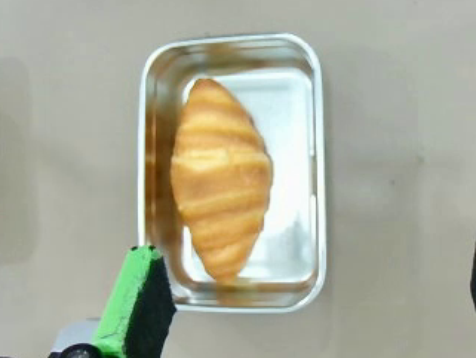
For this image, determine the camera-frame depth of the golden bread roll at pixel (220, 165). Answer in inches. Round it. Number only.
14
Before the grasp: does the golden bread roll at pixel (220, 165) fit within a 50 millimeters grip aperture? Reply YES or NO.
NO.
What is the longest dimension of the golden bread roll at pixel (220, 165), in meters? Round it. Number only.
0.14
